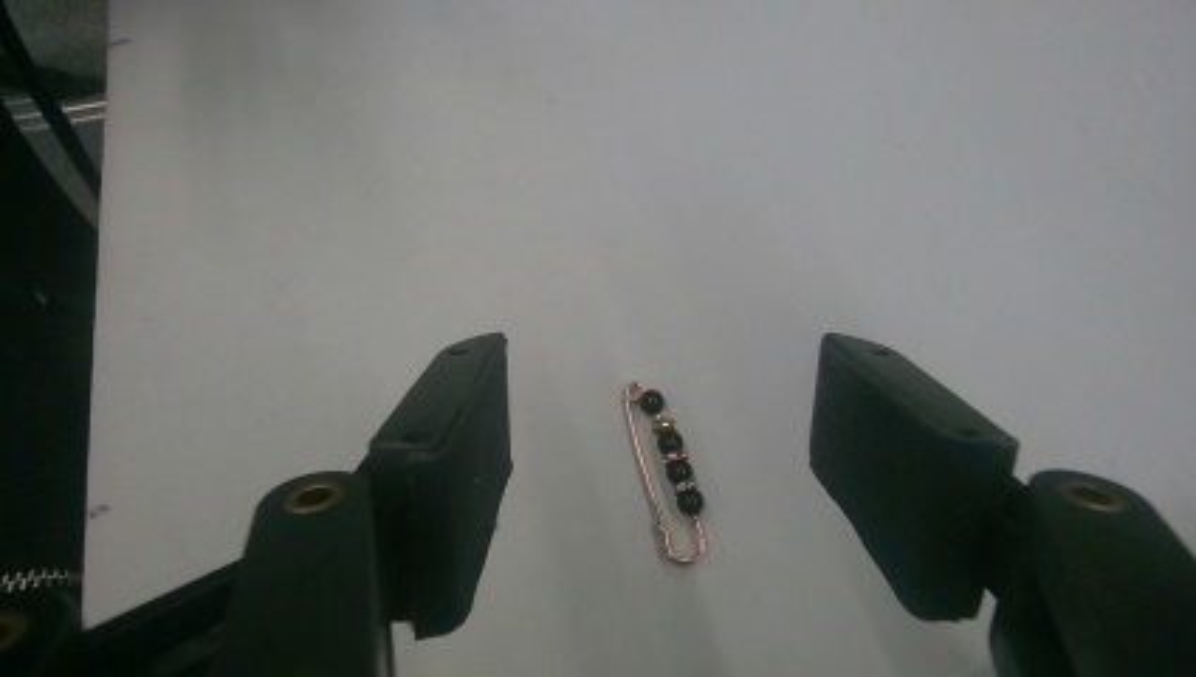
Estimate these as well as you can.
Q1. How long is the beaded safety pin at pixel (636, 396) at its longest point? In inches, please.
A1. ~2 inches.

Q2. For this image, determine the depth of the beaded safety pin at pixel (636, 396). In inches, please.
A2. ~7 inches.

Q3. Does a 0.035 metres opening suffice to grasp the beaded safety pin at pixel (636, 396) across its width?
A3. Yes.

